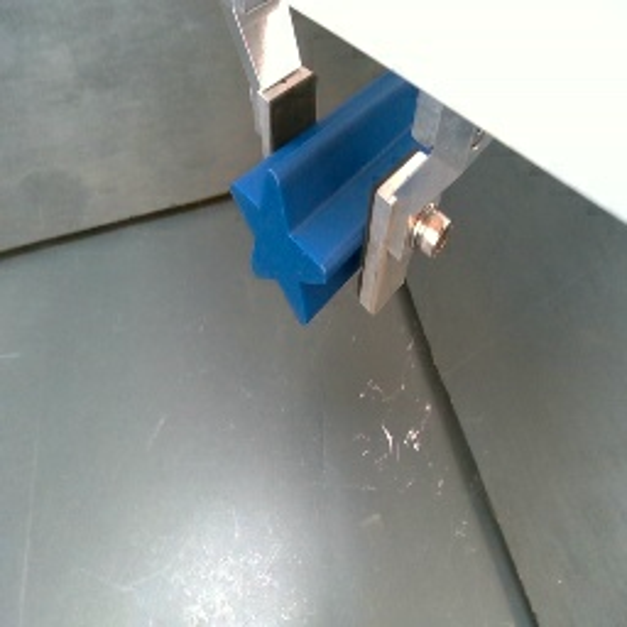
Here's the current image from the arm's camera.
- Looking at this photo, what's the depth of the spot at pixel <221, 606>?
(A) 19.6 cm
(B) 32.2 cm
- (A)
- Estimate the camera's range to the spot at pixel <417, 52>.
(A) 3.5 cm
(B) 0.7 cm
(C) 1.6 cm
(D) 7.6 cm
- (D)
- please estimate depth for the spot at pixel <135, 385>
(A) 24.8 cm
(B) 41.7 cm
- (A)
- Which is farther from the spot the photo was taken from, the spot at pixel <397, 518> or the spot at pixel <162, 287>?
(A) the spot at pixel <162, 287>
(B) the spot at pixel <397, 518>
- (A)
